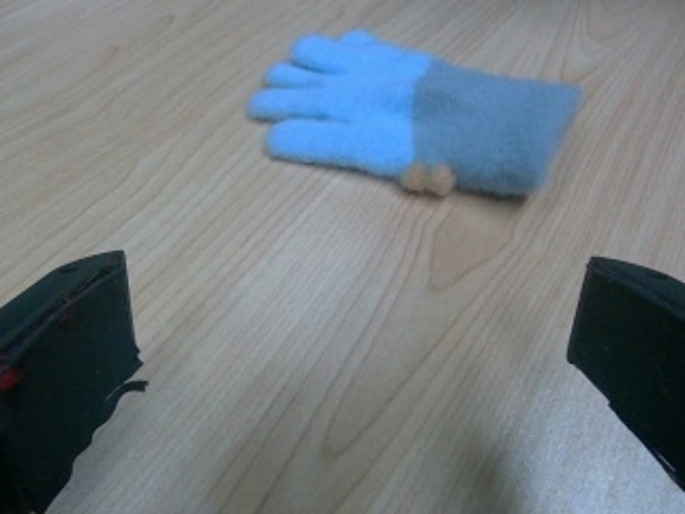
Question: Distance from camera: which is greater, the spot at pixel x=538, y=390 or the spot at pixel x=574, y=345?
Answer: The spot at pixel x=538, y=390

Question: What is the true 3D distance from the spot at pixel x=489, y=41 to the spot at pixel x=238, y=176?
Answer: 15.0 centimeters

Question: Along the viewing direction, how far away is the spot at pixel x=283, y=328?
Answer: 13.8 centimeters

Question: Give me the depth of the spot at pixel x=219, y=410.
Answer: 12.3 centimeters

Question: What distance is there between the spot at pixel x=574, y=345 and the spot at pixel x=538, y=390?
Answer: 3.5 centimeters

